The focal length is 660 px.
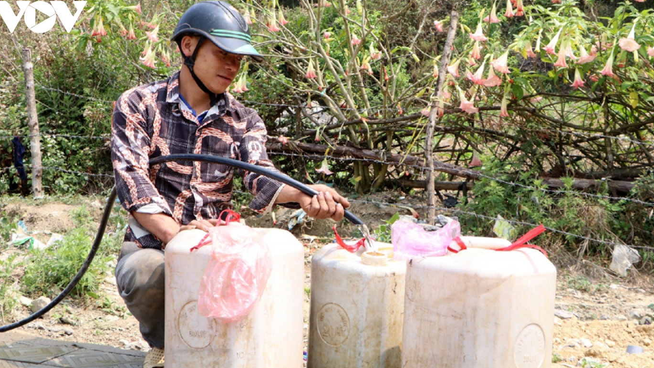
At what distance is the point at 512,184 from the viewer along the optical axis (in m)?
5.70

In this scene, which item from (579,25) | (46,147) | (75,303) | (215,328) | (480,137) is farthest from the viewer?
(46,147)

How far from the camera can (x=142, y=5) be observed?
11.2m

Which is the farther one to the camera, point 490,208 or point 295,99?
point 295,99

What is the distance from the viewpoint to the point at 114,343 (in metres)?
3.65

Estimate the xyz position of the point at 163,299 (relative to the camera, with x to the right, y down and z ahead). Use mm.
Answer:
(-643, 456, 2631)

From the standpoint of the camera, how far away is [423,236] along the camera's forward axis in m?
2.27

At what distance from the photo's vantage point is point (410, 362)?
7.33ft

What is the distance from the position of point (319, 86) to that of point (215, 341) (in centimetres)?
451

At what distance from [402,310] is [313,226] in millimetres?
4060

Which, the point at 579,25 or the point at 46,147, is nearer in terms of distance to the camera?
the point at 579,25

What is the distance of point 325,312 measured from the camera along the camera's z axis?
8.23 ft

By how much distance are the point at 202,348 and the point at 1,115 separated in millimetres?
6413

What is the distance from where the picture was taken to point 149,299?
2.60 meters

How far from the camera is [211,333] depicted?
7.41 feet

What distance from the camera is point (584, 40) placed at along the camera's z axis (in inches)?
202

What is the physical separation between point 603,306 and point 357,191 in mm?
3253

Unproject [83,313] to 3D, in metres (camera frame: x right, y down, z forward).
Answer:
(-1.48, 0.79, 4.09)

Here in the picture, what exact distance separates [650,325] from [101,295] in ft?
11.0

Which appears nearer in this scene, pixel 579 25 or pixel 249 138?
pixel 249 138

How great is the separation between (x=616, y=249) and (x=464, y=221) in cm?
130

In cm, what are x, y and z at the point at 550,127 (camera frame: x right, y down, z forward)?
(205, -52, 605)

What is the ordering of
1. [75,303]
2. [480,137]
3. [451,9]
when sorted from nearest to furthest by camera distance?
[75,303] → [480,137] → [451,9]
